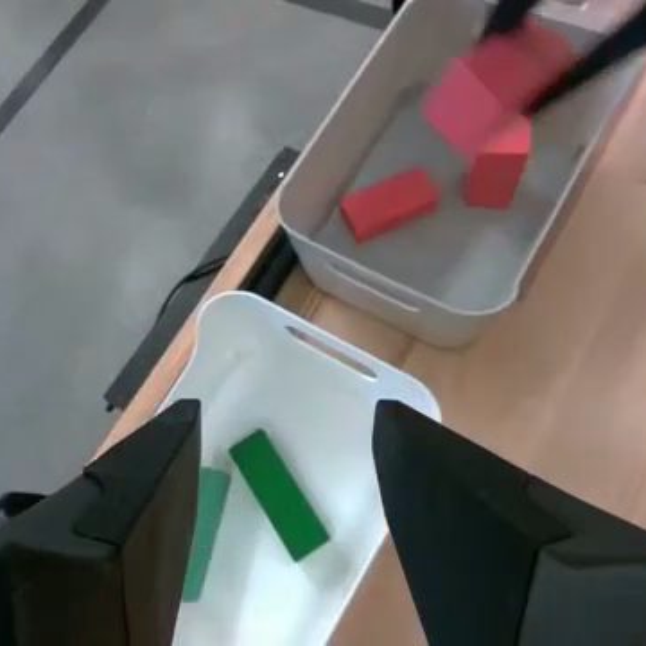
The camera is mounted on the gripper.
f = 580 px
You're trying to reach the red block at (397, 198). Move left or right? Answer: Right.
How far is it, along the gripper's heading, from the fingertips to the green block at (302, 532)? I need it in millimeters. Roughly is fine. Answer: 169 mm.
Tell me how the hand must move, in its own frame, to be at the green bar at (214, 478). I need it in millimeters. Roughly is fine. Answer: Left by 29 mm; down by 147 mm; forward by 198 mm.
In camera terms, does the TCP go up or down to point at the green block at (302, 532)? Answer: Down.
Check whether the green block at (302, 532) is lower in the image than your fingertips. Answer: Yes.
